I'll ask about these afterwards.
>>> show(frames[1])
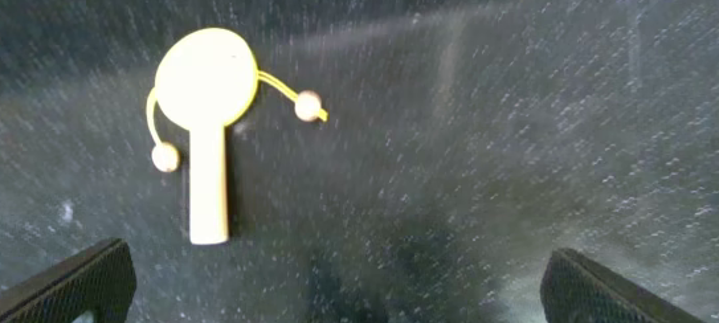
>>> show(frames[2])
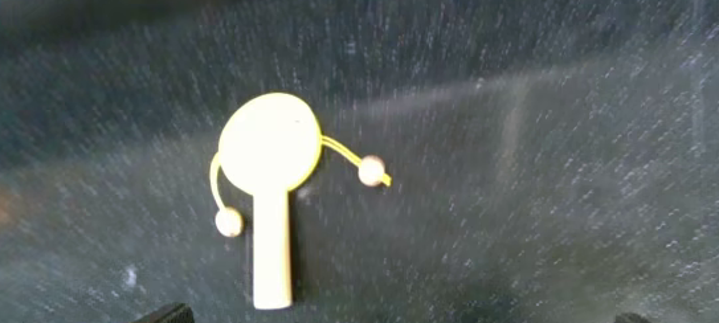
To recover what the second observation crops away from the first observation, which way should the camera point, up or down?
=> Down
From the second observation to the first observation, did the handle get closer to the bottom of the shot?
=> No
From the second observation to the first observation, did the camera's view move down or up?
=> Down
